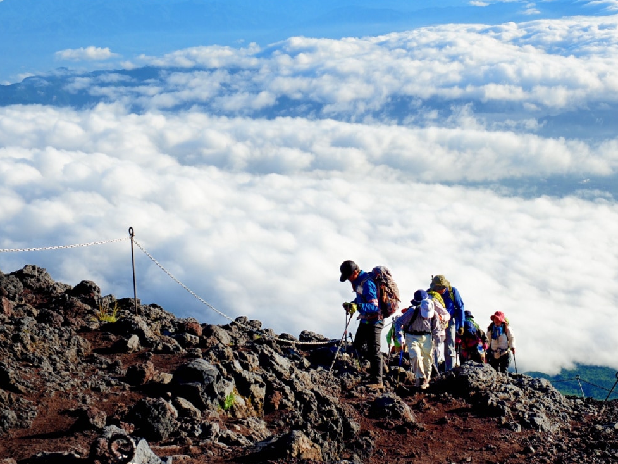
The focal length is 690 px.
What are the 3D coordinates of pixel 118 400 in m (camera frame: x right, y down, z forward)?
(-2.45, 2.19, 9.16)

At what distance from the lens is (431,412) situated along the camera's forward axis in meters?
10.9

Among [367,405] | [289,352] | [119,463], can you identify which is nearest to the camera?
[119,463]

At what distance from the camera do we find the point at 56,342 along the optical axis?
10.4m

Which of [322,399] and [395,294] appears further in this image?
[395,294]

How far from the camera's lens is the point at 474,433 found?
10.1 meters

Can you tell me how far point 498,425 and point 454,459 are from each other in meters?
1.64

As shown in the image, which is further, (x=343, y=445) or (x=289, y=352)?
(x=289, y=352)

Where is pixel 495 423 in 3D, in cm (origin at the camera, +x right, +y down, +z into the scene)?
(292, 301, 1048)

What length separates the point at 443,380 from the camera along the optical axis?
1216cm

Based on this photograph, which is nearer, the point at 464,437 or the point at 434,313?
the point at 464,437

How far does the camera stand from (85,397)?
906 cm

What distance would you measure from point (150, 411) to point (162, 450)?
642 millimetres

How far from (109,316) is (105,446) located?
5.91 m

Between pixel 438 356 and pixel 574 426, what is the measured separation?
2.72 m

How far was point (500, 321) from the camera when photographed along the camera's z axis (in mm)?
14578

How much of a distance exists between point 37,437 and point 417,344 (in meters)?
6.41

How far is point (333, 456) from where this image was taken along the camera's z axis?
27.8ft

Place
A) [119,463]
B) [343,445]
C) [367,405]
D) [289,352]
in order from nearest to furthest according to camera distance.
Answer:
[119,463], [343,445], [367,405], [289,352]

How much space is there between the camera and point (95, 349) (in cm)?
1116

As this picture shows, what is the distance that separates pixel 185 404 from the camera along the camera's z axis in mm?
8874

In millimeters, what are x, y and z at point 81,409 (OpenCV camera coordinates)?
(-2744, 2164, 8625)

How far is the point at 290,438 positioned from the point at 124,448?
194 cm
